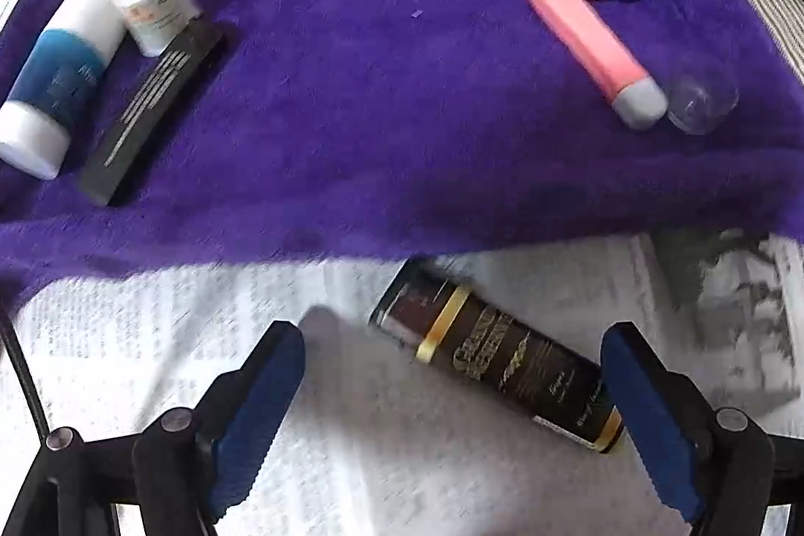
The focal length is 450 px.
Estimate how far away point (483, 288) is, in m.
0.129
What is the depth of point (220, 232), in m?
0.097
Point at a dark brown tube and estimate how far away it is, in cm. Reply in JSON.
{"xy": [503, 356], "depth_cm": 11.4}
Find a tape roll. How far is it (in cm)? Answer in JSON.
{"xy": [155, 8], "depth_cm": 12.9}
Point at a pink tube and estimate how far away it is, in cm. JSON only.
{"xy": [587, 45], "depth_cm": 14.9}
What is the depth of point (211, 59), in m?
0.143
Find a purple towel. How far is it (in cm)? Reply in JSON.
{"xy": [349, 110], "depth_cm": 14.3}
